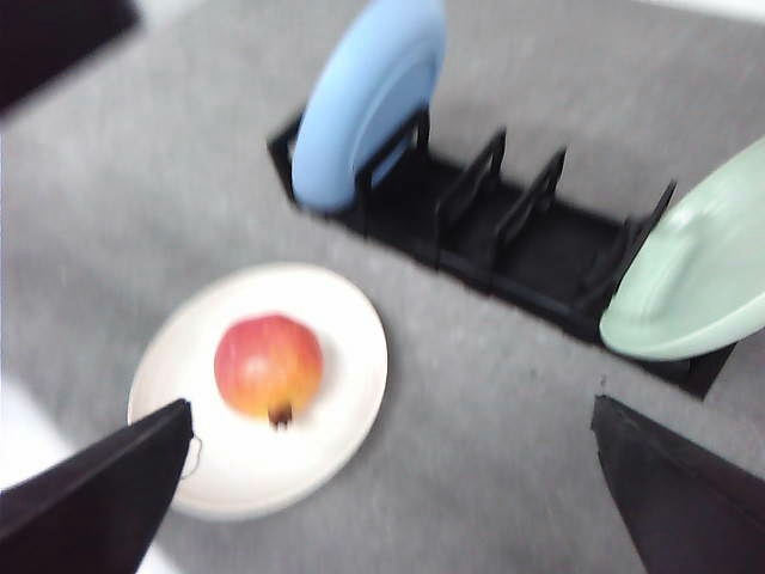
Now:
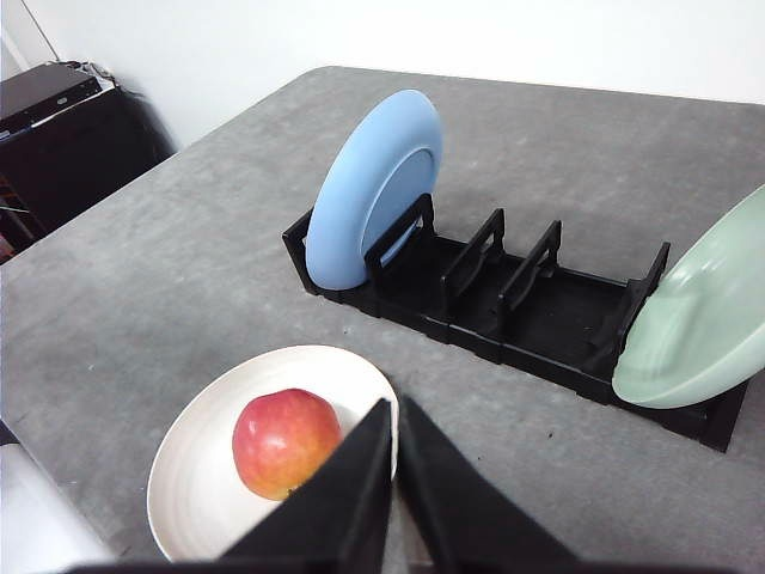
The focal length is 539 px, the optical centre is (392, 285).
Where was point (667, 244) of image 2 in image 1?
[673, 184]
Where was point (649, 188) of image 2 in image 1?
[658, 113]
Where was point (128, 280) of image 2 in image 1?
[98, 181]
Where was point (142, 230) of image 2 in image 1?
[111, 124]
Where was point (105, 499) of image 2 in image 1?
[86, 413]
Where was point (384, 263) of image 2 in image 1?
[375, 185]
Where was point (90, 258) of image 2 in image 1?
[55, 154]
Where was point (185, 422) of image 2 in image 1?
[166, 342]
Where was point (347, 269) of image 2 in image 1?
[336, 189]
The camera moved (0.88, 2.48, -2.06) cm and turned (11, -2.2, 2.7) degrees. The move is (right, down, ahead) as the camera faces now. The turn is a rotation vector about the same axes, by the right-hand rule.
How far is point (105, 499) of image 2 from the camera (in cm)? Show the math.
Same point in image 1: (86, 413)
Lens distortion: small
With the camera's turn undone = (86, 413) rotated by (-11, 2.2, -2.7) degrees = (102, 540)
Parallax in y = 540 - 499 = 41 px
Pixels from centre = 540 - 285 = 255 px
Depth = (focal length * move down - pixels from centre * move ahead) / parallax = (539 * 2.48 - 255 * (-2.06)) / 41 = (1336.72 - (-525.3)) / 41 = 1862.02 / 41 = 45.4 cm
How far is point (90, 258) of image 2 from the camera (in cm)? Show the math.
Same point in image 1: (55, 154)
Lens distortion: small
With the camera's turn undone = (55, 154) rotated by (-11, 2.2, -2.7) degrees = (88, 276)
Parallax in y = 276 - 258 = 18 px
Pixels from centre = 276 - 285 = -9 px
Depth = (focal length * move down - pixels from centre * move ahead) / parallax = (539 * 2.48 - (-9) * (-2.06)) / 18 = (1336.72 - 18.54) / 18 = 1318.18 / 18 = 73.2 cm
